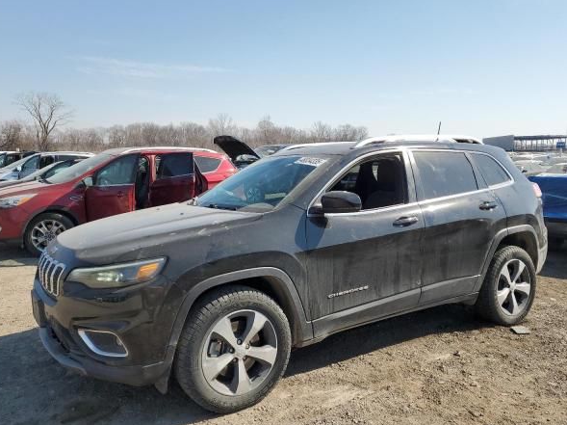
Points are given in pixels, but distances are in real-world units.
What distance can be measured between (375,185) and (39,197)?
563cm

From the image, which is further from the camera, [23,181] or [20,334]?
[23,181]

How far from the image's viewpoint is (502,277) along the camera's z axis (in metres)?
4.37

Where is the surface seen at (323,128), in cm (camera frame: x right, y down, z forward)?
(587, -1220, 6595)

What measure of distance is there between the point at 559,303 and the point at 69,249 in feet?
16.7

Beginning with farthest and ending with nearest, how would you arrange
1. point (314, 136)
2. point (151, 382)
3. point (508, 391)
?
point (314, 136), point (508, 391), point (151, 382)

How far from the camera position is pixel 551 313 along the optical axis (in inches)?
190

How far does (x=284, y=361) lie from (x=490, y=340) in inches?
84.7

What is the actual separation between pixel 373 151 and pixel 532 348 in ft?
7.30

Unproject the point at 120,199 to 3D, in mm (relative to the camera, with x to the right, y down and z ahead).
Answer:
(-2709, -209, 7505)

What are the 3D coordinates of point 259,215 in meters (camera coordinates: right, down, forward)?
(-0.17, 0.02, 3.17)

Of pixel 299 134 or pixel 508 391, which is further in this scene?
pixel 299 134

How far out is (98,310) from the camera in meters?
2.65

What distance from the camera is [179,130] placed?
78.7 metres

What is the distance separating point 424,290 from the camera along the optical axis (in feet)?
12.4

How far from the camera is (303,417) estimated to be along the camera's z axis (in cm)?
295

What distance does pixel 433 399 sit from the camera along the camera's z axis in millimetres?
3163

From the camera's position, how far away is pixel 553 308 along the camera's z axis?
16.3 ft

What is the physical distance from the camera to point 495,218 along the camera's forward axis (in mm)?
4226

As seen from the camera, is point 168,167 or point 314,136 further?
point 314,136

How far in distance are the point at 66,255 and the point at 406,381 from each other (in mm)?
2572

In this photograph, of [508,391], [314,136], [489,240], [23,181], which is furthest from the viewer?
[314,136]

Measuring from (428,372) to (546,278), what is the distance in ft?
11.8
